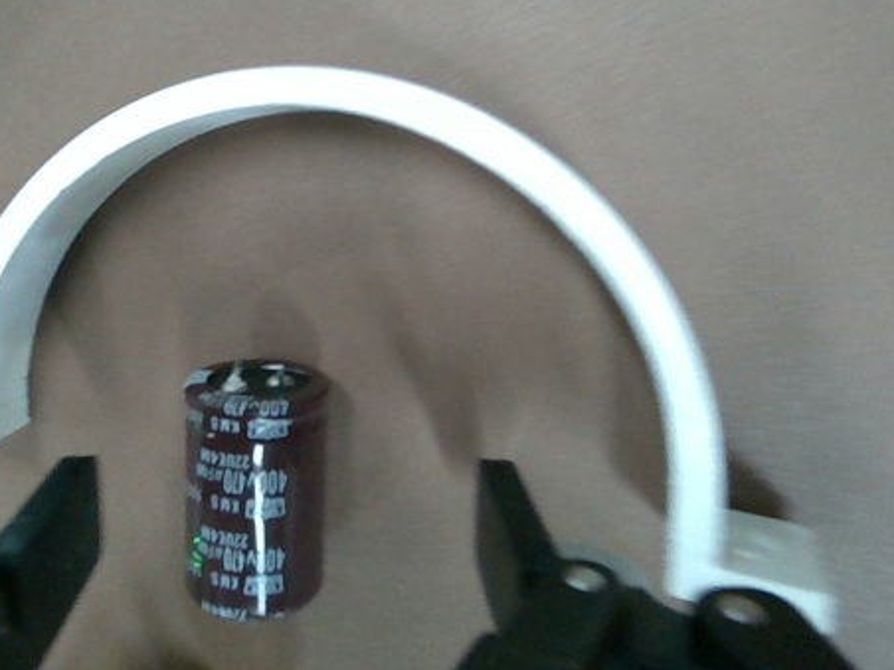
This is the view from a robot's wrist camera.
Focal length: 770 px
Length of the dark capacitor located at [258, 487] (longest side)?
A: 9.6 centimetres
B: 2.7 centimetres
C: 5.1 centimetres
C
How much distance separates the camera from the white curved bracket located at [351, 91]?
A: 29.7 centimetres
B: 14.0 centimetres
B
open gripper how much for the dark capacitor located at [258, 487], in centimeters?
2.7 centimetres
